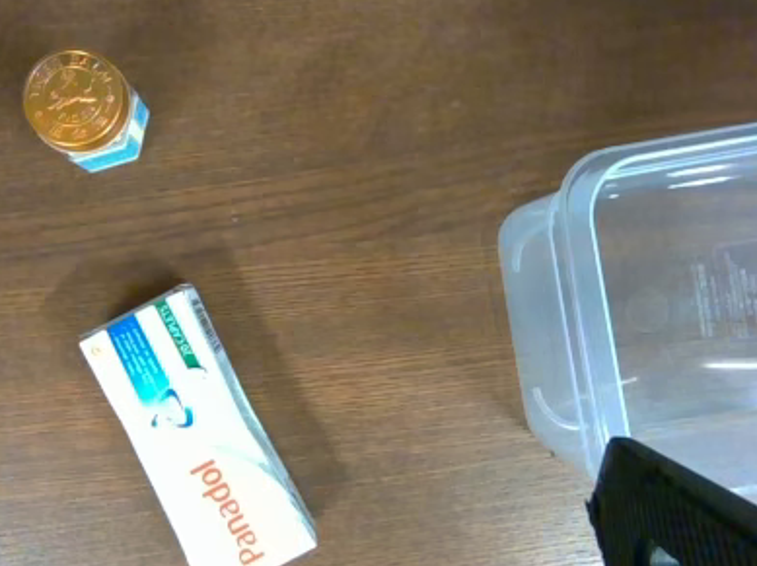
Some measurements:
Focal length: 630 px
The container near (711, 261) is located 11 inches from the end effector's fingertips.
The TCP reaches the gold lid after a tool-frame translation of 3 inches to the left, 1 inch up and 7 inches forward.
